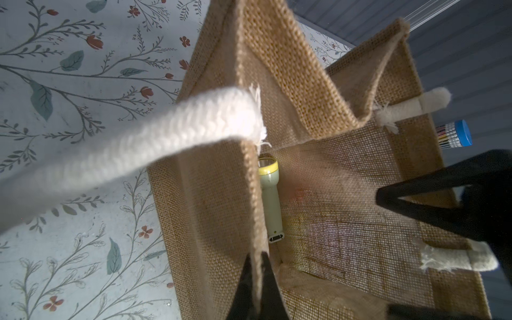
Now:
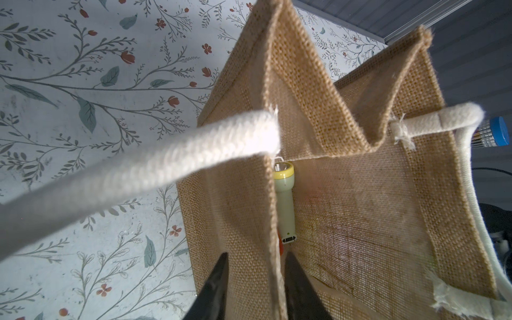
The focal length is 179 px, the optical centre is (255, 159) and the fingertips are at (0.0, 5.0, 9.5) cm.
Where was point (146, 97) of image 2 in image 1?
[115, 85]
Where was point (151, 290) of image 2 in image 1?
[114, 301]
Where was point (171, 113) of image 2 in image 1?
[144, 104]
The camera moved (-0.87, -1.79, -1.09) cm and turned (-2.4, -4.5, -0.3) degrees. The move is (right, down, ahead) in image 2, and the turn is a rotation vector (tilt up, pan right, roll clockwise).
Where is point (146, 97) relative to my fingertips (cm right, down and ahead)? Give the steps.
Match in image 1: (115, 85)
Lens distortion: small
With the camera's turn undone = (115, 85) rotated by (2.4, 4.5, 0.3) degrees = (135, 80)
Shift in y = 80 - 97 = -17 px
Pixels from centre = 80 - 159 = -79 px
Depth = (focal length * move down - pixels from centre * move ahead) / shift = (179 * (-1.79) - (-79) * (-1.09)) / (-17) = (-320.41 - 86.11) / (-17) = -406.52 / (-17) = 23.9 cm
Right of the camera: about -14.5 cm
Down from the camera: about -7.8 cm
From the fingertips = (right, down, depth) - fingertips = (-14.5, -7.8, 23.9) - (0.0, 5.0, 9.5) = (-14.5, -12.8, 14.4) cm
Between the fingers? no
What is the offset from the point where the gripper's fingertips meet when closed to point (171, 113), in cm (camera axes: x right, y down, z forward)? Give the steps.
Match in image 1: (144, 104)
Lens distortion: small
With the camera's turn undone = (144, 104) rotated by (2.4, 4.5, 0.3) degrees = (162, 98)
Shift in y = 98 - 113 = -15 px
Pixels from centre = 98 - 159 = -61 px
Depth = (focal length * move down - pixels from centre * move ahead) / shift = (179 * (-1.79) - (-61) * (-1.09)) / (-15) = (-320.41 - 66.49) / (-15) = -386.9 / (-15) = 25.8 cm
Right of the camera: about -12.0 cm
Down from the camera: about -6.2 cm
From the fingertips = (right, down, depth) - fingertips = (-12.0, -6.2, 25.8) - (0.0, 5.0, 9.5) = (-12.0, -11.2, 16.3) cm
Between the fingers? no
